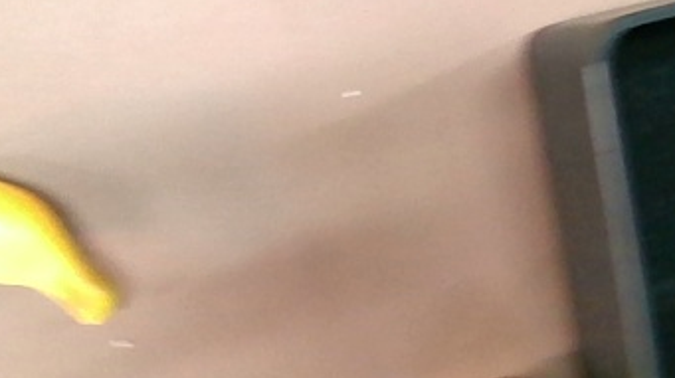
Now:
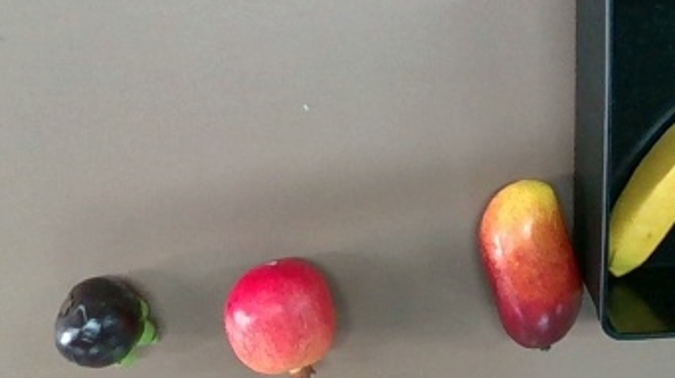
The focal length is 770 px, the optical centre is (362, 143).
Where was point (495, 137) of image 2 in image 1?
[442, 323]
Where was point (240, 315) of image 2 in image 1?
out of view
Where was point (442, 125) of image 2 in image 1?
[352, 323]
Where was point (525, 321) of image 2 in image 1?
out of view
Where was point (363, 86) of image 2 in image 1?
[208, 290]
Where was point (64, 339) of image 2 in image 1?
out of view
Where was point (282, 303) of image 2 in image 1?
out of view
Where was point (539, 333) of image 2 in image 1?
out of view
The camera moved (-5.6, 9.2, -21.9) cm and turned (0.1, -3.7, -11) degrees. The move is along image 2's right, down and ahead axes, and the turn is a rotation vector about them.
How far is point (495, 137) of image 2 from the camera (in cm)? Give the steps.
Same point in image 1: (442, 323)
Lens distortion: small
Without the rotation = (442, 323) rotated by (-0.1, 3.7, 11) degrees = (456, 343)
Parallax in y = 343 - 137 = 206 px
Pixels from centre = 343 - 143 = 200 px
Depth = (focal length · move down - pixels from centre · move ahead) / parallax = (770 · 9.2 - 200 · (-21.9)) / 206 = (7084 - (-4380)) / 206 = 11464 / 206 = 55.7 cm
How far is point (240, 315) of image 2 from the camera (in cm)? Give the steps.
Same point in image 1: out of view, so can't triangulate
Estimated depth ≈ 51.8 cm
